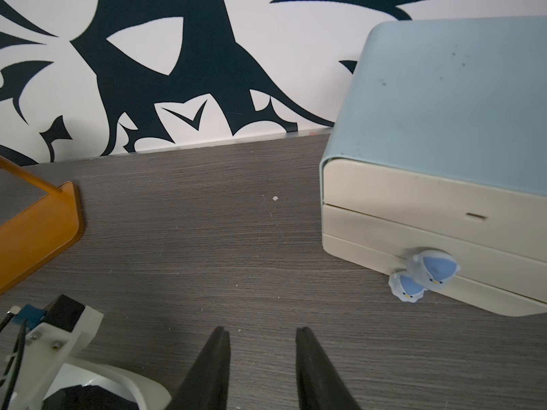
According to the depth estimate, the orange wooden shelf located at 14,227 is 40 centimeters from the camera.
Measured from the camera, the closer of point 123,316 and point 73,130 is point 123,316.
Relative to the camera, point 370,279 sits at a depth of 25 centimeters.
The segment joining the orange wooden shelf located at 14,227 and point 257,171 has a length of 45 centimeters.
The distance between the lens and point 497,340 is 21 centimeters.
